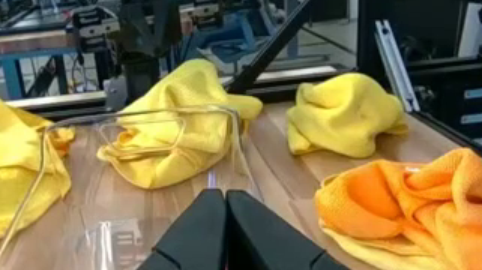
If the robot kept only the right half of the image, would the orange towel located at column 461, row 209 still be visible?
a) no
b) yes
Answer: b) yes
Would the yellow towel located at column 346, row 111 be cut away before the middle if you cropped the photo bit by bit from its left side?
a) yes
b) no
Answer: b) no
